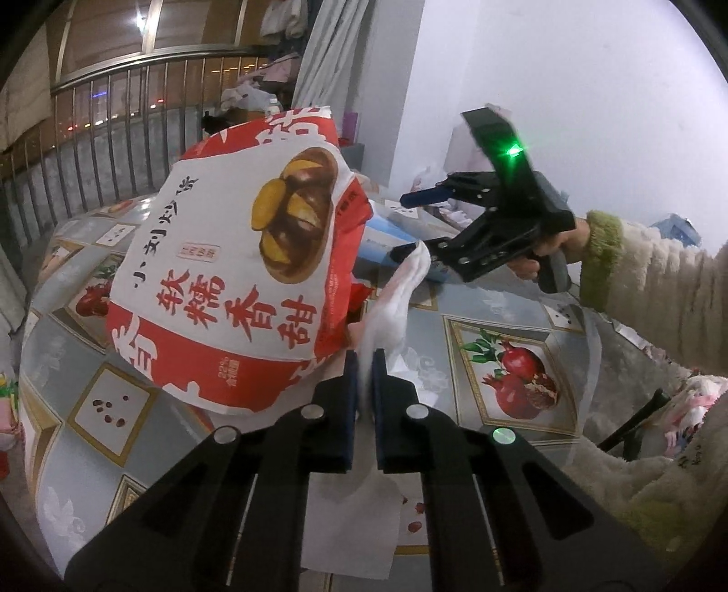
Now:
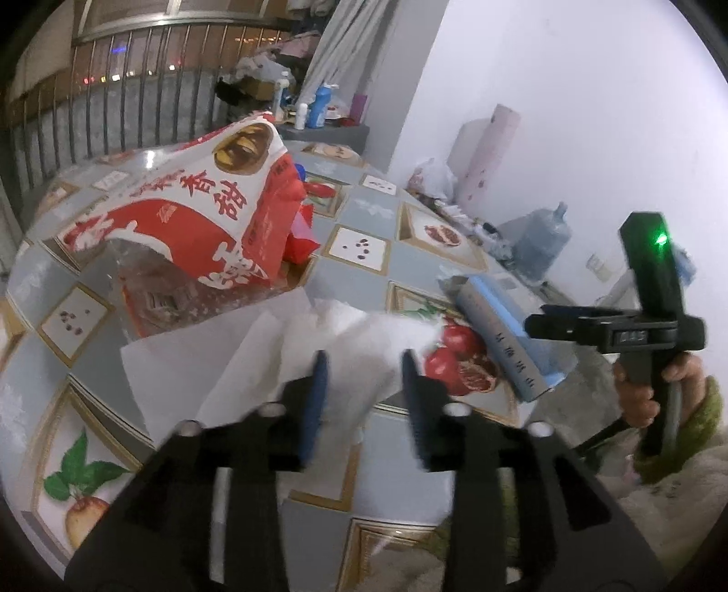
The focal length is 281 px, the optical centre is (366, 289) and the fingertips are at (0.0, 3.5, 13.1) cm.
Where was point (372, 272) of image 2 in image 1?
[424, 309]
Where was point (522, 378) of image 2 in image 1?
[575, 387]
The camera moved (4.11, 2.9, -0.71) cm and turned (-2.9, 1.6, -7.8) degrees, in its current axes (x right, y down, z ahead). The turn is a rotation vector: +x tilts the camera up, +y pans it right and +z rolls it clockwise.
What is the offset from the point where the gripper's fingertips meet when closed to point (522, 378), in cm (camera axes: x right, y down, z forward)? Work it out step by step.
In image 1: (575, 387)
Lens distortion: too large to triangulate
Depth by eye ≈ 20.4 cm
Right of the camera ≈ 13.3 cm
Down from the camera ≈ 7.6 cm
Offset = (right, down, depth) − fingertips = (13.3, 7.6, 20.4) − (0.0, 3.5, 13.1) = (13.3, 4.1, 7.3) cm
Between the fingers? no
